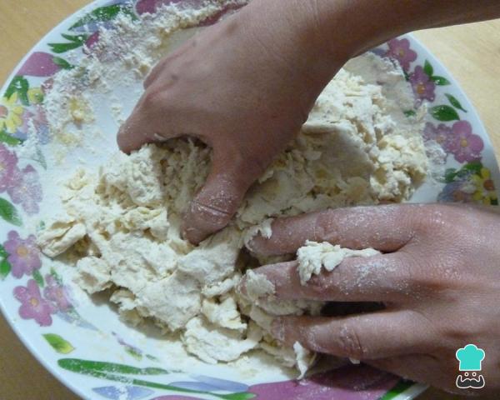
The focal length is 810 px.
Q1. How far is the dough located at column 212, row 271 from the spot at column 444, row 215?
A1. 0.118 m

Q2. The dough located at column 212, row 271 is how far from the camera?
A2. 0.409 m

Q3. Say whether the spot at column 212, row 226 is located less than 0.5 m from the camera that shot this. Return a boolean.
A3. true

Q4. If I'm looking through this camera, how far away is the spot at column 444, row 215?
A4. 0.378 m

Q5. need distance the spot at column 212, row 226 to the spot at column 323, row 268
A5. 0.065 m

